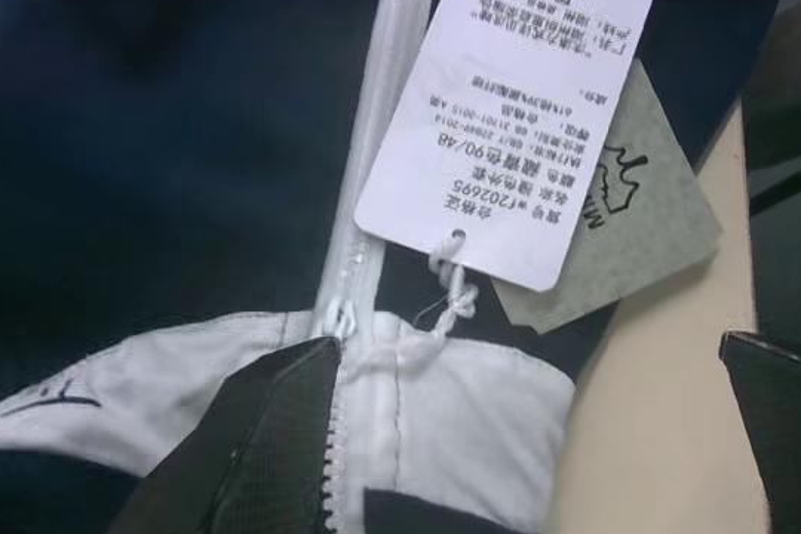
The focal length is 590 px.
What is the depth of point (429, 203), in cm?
14.3
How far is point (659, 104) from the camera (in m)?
0.162
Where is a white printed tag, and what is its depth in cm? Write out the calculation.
Position in the image: (490, 149)
Edge pixels: (417, 60), (606, 125)
Size in the image = sqrt((606 - 417)**2 + (125 - 60)**2) = 200 px
Actual size ~ 5.1 cm
Depth = focal length * actual size / size in the image = 590 * 5.1 / 200 = 15.0 cm
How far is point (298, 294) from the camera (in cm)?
13.9
